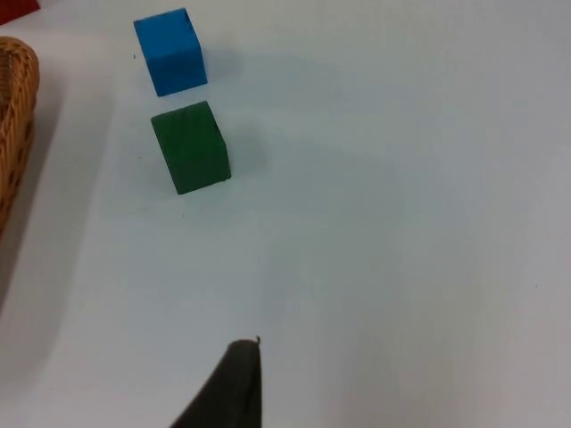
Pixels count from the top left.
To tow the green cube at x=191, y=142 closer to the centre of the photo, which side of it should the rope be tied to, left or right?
right
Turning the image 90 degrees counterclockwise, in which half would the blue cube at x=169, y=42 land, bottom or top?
bottom
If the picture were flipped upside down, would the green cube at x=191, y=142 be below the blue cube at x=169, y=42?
no
